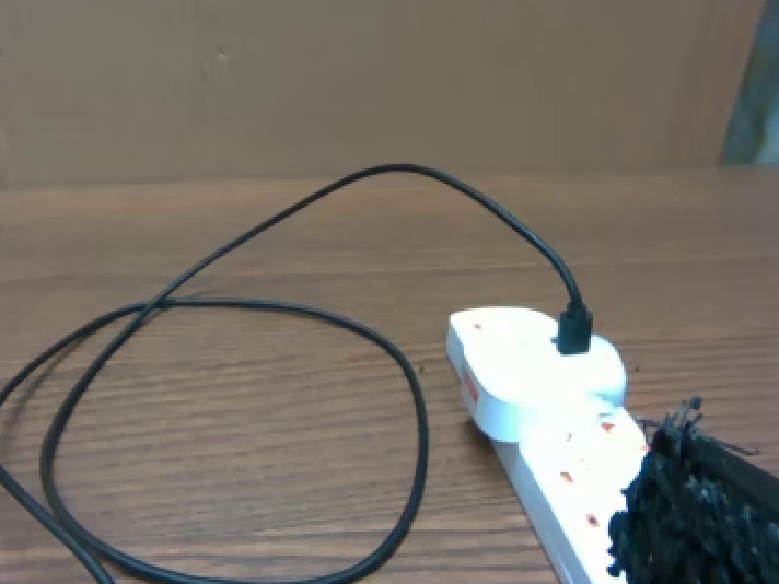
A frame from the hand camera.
(1) Which direction, left or right, aligns the end effector with the white adapter near (541, 394)?
Solution: right
(2) How deep is the white adapter near (541, 394) relative to the fingertips, in the gripper's pointing direction? (Unit: cm) Just the number.
Solution: 17.4
